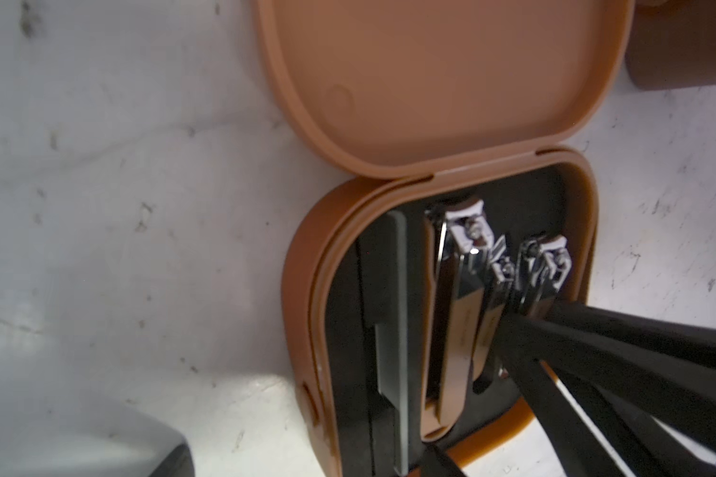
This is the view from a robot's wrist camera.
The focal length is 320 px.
### How far into the scene is the brown case at (440, 96), counting from the camera? Give it in centimeters. No need to be exact. Write numbers in words.
eight centimetres

### Tell me how to nudge the arm so it's aiming right at the lid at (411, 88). Give it in centimeters. No need to be exact. Write numbers in words.
two centimetres right, nine centimetres up

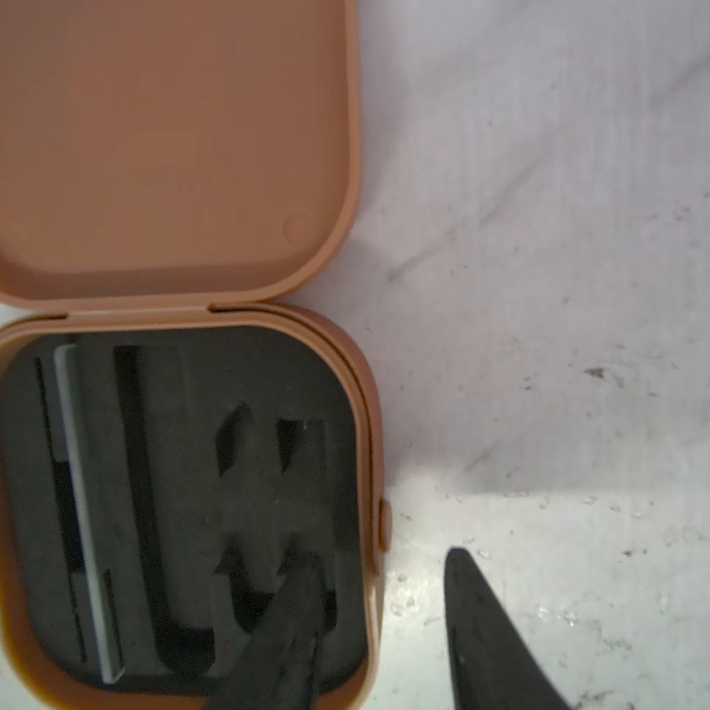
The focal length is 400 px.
### How far into the scene is the brown case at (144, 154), counting from the camera? Give it in centimeters. No need to be exact. Write numbers in words.
ten centimetres

### Tell me how to nudge the arm so it's aiming right at the brown case. Give it in centimeters. No need to be exact. Write numbers in words.
six centimetres left, eight centimetres up

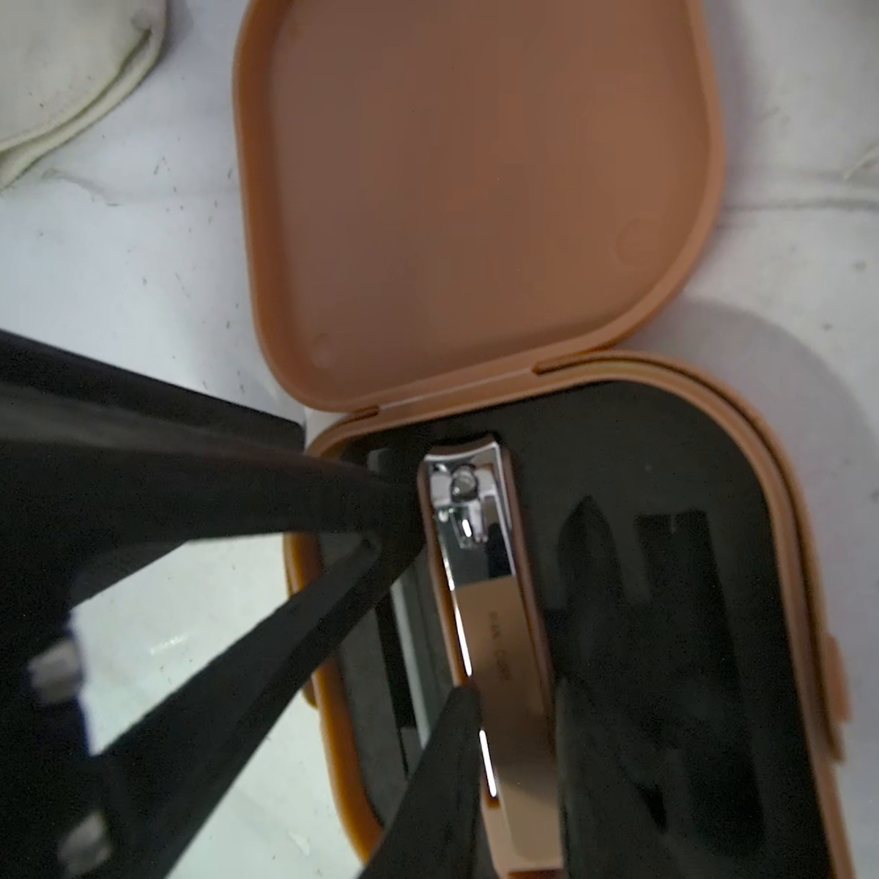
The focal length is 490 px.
### How far into the scene is the brown rounded-square plastic case at (480, 154), counting from the camera? Give it in centimeters. No need to be exact. Write numbers in words.
ten centimetres

### Tell me how to nudge the arm so it's aiming right at the brown rounded-square plastic case at (480, 154). Give it in centimeters. No need to be exact. Write numbers in words.
one centimetre left, nine centimetres up

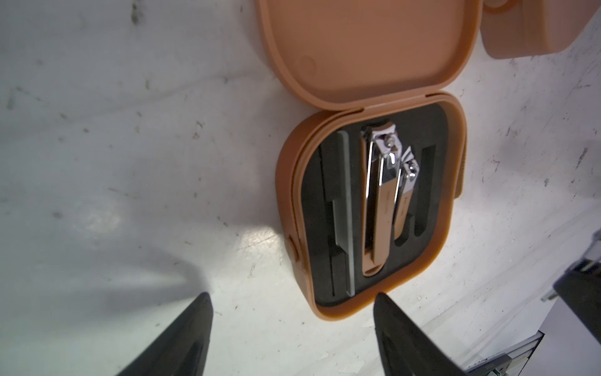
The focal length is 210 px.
### How far into the scene is the brown case at (324, 39), counting from the camera? Give it in centimeters. No need to be exact. Write numbers in words.
eight centimetres

### Tell me how to nudge the arm so it's aiming right at the smaller clipper at (410, 167). Give it in centimeters. No need to be exact. Write numbers in words.
six centimetres right, four centimetres up

